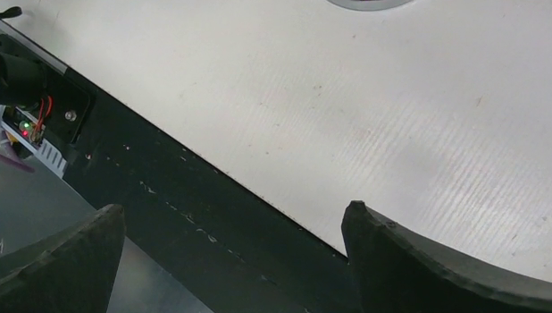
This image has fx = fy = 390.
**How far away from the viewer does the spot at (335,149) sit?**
approximately 36.1 cm

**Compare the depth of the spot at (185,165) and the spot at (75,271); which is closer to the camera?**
the spot at (75,271)

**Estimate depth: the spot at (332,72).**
approximately 36.4 cm

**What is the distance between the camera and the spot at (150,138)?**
approximately 42.7 cm

